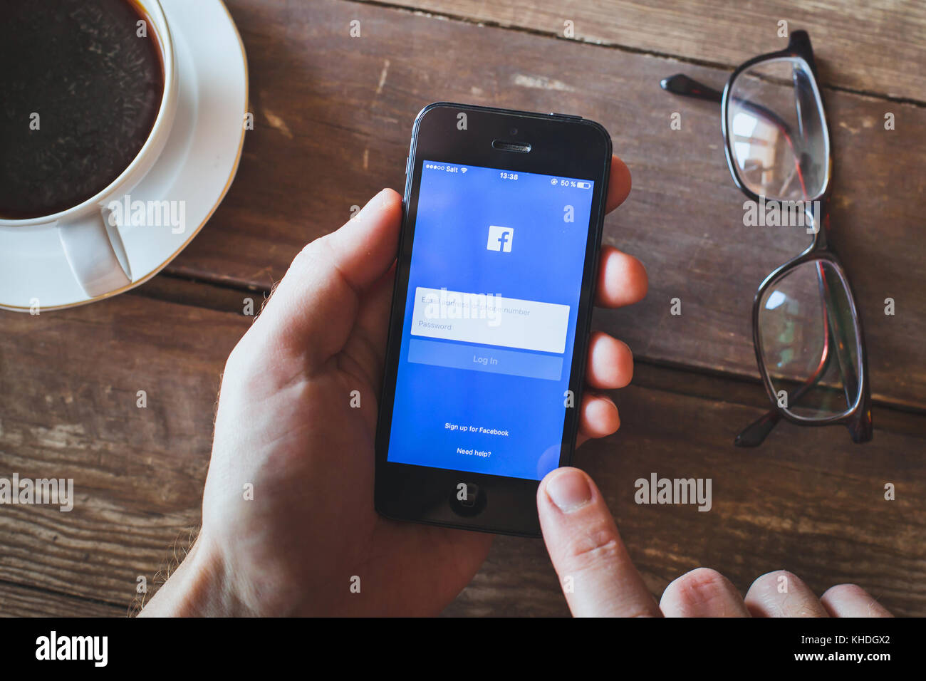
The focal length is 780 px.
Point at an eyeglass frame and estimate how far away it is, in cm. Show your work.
Location: (810, 253)
Edge pixels: (758, 55), (855, 442)
Size in the image = √((855 − 758)² + (442 − 55)²) = 399 px
Real size ≈ 13.1 cm
Distance = focal length × real size / size in the image = 780 × 13.1 / 399 = 25.6 cm
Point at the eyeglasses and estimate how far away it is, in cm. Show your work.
Location: (810, 278)
Edge pixels: (763, 55), (824, 422)
Size in the image = √((824 − 763)² + (422 − 55)²) = 372 px
Real size ≈ 12.5 cm
Distance = focal length × real size / size in the image = 780 × 12.5 / 372 = 26.2 cm
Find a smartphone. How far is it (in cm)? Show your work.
Location: (490, 313)
Edge pixels: (456, 524), (519, 113)
Size in the image = √((519 − 456)² + (524 − 113)²) = 416 px
Real size ≈ 12.3 cm
Distance = focal length × real size / size in the image = 780 × 12.3 / 416 = 23.1 cm
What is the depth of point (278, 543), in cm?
21.0
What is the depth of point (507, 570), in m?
0.257
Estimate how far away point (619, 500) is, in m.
0.258
